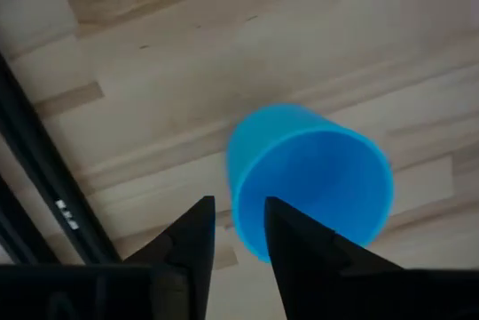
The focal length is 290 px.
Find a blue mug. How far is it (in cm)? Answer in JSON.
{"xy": [305, 161], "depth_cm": 23.3}
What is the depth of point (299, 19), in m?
0.206
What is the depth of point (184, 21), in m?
0.204
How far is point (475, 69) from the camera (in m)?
0.221
